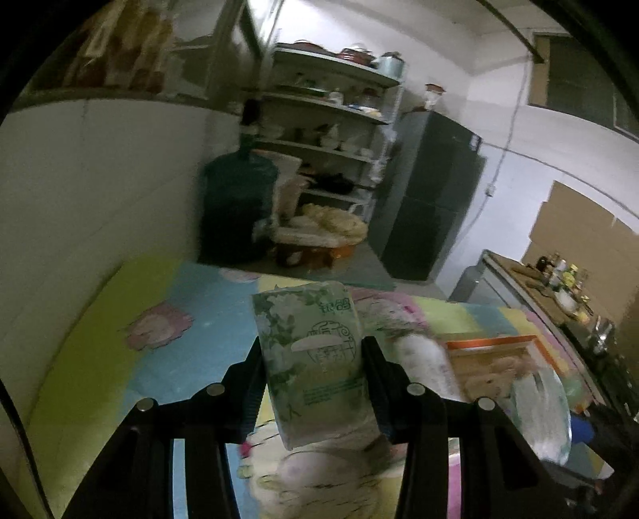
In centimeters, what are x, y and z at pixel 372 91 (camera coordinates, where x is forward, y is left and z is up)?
(157.6, -46.1, 156.4)

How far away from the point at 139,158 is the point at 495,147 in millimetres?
2353

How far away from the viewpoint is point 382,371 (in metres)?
0.089

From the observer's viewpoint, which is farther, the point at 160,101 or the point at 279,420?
the point at 160,101

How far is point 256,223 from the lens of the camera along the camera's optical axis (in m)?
0.839

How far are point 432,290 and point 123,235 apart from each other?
92.19 inches

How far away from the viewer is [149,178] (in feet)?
1.223

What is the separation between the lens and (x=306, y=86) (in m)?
1.546

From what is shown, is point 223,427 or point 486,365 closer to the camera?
point 223,427

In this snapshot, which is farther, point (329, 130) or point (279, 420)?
point (329, 130)

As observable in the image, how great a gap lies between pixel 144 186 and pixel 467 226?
228.5cm

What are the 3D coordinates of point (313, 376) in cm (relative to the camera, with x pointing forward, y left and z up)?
(9.9, 0.2, -4.2)

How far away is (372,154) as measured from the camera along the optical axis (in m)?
1.713

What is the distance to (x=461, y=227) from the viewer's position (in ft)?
6.462

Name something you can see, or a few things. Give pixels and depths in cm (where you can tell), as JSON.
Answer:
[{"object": "green flower-print tissue pack", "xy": [316, 359], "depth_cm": 10.2}, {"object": "mat", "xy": [100, 351]}, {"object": "white floral tissue pack", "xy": [423, 359], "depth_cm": 20.0}]

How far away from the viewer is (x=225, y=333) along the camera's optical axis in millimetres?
254

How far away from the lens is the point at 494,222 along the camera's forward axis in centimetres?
156.4

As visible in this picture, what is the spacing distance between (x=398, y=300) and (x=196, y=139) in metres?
0.685
